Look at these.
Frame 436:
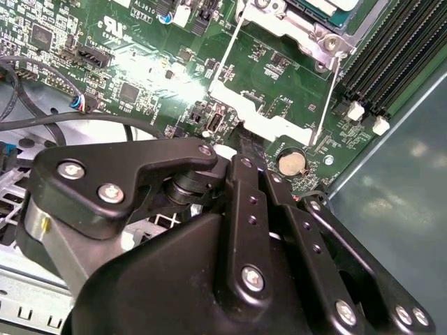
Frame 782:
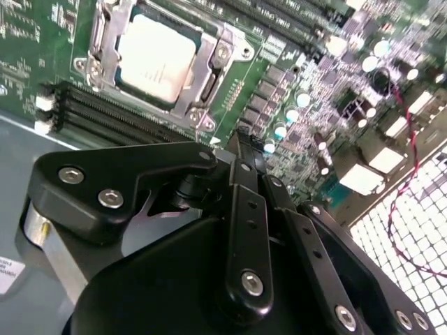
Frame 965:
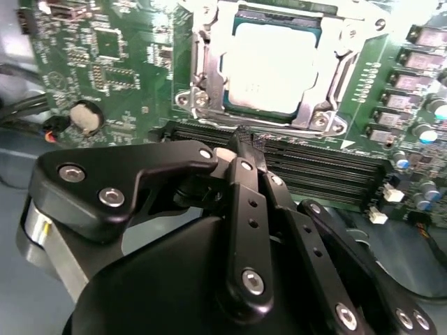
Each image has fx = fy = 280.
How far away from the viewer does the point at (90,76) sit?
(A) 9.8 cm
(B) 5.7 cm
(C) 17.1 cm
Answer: C
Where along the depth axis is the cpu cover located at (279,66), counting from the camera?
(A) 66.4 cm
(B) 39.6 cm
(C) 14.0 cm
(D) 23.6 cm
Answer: C
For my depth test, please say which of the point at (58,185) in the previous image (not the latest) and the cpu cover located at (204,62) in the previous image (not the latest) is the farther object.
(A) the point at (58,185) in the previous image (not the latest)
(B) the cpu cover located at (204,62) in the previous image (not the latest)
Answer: B
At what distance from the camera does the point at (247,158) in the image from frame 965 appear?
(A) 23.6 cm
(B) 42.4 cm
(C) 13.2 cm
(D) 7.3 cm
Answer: C
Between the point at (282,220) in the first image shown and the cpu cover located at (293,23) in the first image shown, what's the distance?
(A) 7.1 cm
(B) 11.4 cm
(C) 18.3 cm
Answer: B
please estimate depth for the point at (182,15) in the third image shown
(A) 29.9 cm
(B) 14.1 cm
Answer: B
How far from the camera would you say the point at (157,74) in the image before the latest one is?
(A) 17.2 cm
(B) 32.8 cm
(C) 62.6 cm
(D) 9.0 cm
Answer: A
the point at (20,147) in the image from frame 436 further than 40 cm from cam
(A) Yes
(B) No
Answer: B
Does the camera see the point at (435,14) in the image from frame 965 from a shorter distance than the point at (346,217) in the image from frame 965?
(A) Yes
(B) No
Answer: A
